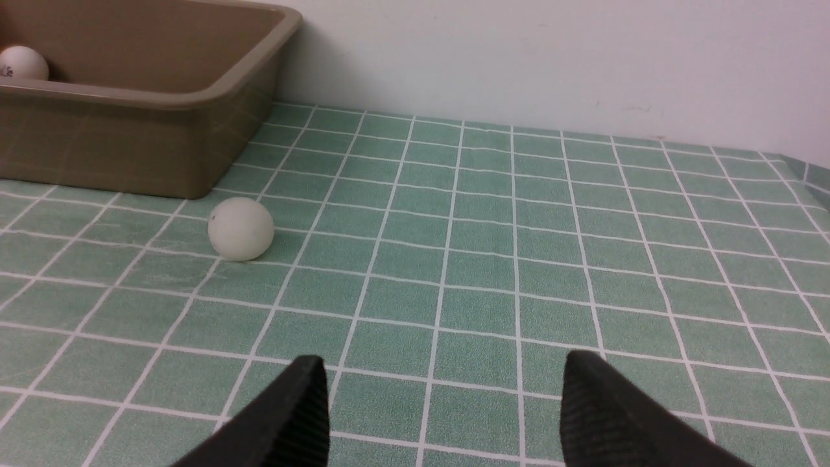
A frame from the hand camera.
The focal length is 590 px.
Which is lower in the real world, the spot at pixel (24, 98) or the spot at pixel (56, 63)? the spot at pixel (56, 63)
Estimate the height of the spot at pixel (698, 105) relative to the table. 3.9cm
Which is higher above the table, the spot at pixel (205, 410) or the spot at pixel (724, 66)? the spot at pixel (724, 66)
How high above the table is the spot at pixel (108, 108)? 7.3cm
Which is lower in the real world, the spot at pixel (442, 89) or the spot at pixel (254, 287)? the spot at pixel (254, 287)
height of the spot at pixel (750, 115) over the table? 3.5cm
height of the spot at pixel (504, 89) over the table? 3.5cm
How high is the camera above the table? 23.7cm
